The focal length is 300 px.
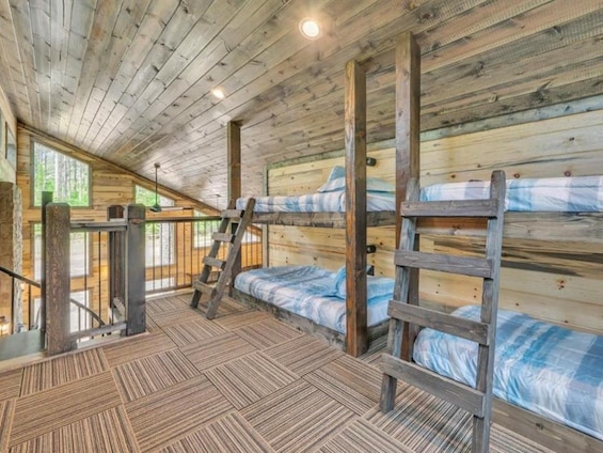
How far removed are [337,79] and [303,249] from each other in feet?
7.40

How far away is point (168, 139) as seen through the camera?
14.0 feet

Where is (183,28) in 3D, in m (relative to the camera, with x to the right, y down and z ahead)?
(-0.83, -1.38, 2.06)

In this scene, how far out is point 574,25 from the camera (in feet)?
4.93

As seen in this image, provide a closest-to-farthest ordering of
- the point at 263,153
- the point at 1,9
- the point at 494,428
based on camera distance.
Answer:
the point at 494,428 < the point at 1,9 < the point at 263,153

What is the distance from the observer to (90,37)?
2.36m

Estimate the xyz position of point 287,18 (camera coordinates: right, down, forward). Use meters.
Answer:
(-0.09, -1.27, 1.83)

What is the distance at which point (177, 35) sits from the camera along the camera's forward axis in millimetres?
2142

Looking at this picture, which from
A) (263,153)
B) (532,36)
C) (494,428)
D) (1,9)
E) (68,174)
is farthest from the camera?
(68,174)

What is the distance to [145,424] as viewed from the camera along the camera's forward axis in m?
1.33

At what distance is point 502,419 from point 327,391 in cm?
80

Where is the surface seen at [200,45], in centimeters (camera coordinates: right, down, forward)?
(-75, -134, 220)

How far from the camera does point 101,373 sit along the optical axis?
1723mm

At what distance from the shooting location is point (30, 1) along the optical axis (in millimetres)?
2116

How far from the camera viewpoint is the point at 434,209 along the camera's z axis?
143 cm

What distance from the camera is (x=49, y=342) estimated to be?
187cm

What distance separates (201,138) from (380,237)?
264 cm

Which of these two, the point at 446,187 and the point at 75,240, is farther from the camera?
the point at 75,240

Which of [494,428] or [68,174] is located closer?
[494,428]

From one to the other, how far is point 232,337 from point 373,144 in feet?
7.53

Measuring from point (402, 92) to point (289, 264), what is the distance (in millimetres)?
2932

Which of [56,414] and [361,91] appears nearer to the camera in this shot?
[56,414]

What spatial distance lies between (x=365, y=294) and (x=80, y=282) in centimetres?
688
